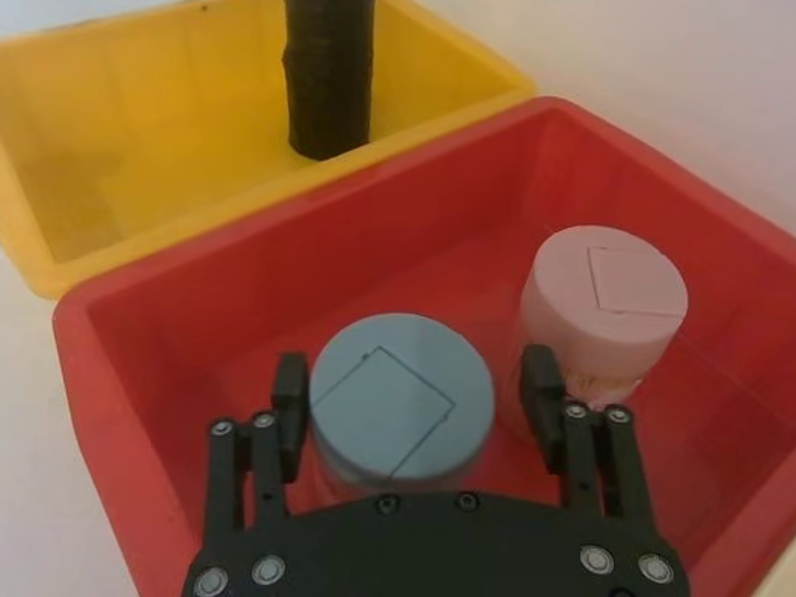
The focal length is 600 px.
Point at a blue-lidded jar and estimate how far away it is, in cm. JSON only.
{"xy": [397, 400], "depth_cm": 15.4}
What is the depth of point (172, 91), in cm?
34.1
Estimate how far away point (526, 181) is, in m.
0.31
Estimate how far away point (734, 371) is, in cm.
25.5
